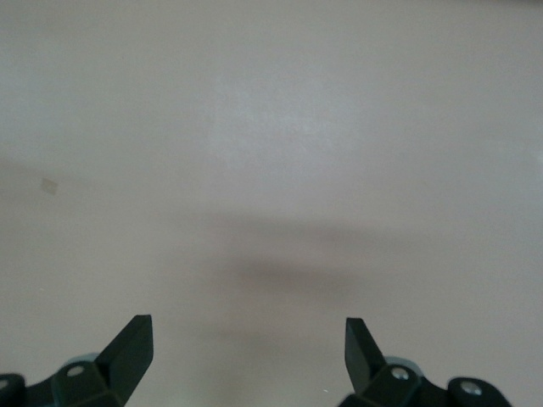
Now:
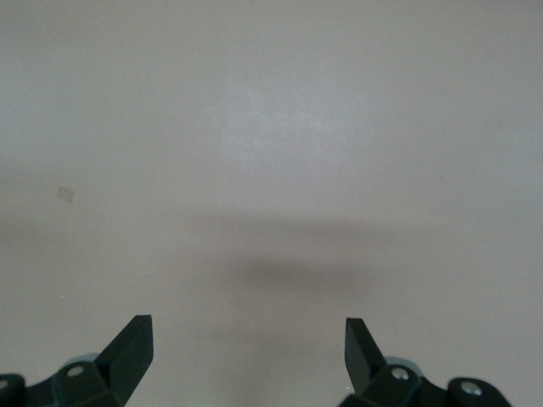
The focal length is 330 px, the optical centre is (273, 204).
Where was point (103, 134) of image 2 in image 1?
[90, 127]
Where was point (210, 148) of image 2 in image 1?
[196, 146]
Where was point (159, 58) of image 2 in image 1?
[147, 54]
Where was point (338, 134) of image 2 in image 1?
[324, 136]
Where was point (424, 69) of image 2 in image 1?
[412, 76]
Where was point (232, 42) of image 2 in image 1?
[222, 41]
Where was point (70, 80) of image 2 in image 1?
[58, 72]
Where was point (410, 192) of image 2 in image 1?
[393, 197]
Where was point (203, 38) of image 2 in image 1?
[192, 35]
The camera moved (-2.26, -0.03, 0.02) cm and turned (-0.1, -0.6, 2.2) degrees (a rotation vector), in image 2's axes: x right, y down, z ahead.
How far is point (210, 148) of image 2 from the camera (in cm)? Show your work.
Match in image 1: (196, 146)
Lens distortion: small
With the camera's turn undone = (196, 146) rotated by (0.1, 0.6, -2.2) degrees = (197, 148)
Shift in x = 197 − 210 = -13 px
Pixels from centre = 197 − 273 = -76 px
Depth = (focal length × move right − pixels from centre × move ahead) / shift = (330 × (-2.26) − (-76) × 0.02) / (-13) = (-745.8 − (-1.52)) / (-13) = -744.28 / (-13) = 57.3 cm
